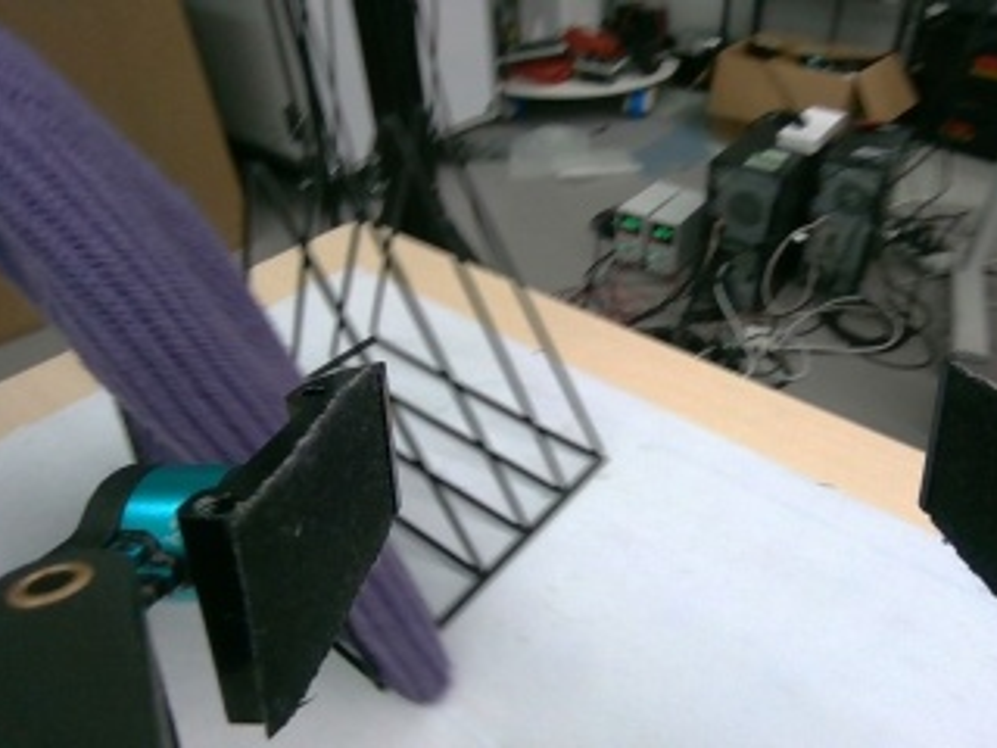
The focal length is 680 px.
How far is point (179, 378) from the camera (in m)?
0.173
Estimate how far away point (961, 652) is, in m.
0.290
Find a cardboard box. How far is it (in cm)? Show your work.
Pixel: (771, 79)
Edge pixels: (714, 80), (904, 76)
Size in the image = √((904 - 714)² + (80 - 76)²) = 190 px
Real size ≈ 65.5 cm
Distance = focal length · real size / size in the image = 680 · 65.5 / 190 = 234.4 cm
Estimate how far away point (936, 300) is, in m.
1.696
